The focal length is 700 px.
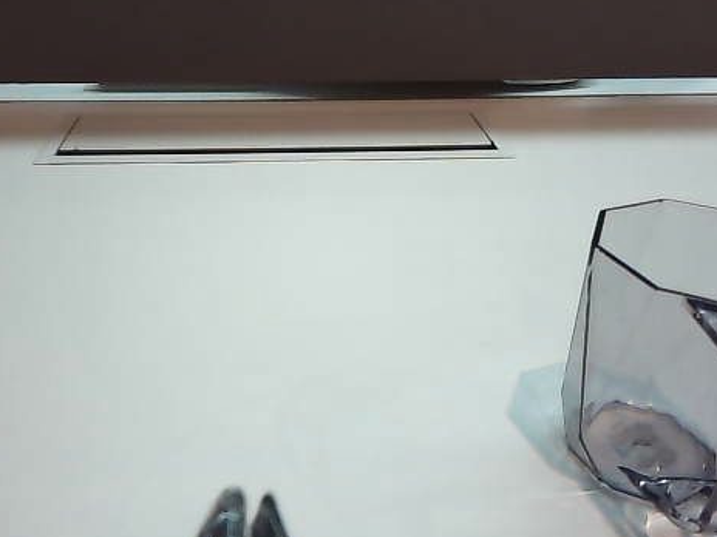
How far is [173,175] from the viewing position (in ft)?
1.794

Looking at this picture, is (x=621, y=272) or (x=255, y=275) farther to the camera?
(x=255, y=275)

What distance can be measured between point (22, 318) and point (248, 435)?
0.160 meters

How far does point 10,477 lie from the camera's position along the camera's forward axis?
0.954 feet

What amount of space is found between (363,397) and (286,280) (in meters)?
0.111

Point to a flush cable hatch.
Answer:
(272, 133)

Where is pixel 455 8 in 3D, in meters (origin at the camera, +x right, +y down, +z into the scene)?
(0.091, -0.245, 0.659)

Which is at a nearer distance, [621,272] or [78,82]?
[621,272]

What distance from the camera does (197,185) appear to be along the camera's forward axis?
531 millimetres

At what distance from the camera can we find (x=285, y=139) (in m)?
0.618

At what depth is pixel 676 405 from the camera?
0.251 metres

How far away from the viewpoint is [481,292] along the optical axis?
16.61 inches

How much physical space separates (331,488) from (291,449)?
0.090 ft

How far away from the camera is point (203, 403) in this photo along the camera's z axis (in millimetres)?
332

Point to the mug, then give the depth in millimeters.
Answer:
(685,366), 242 millimeters

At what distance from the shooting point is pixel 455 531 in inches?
11.02

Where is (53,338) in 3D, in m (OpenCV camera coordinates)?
(-0.163, 0.038, 0.368)

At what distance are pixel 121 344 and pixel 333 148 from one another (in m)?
0.296

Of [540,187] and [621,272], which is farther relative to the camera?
[540,187]
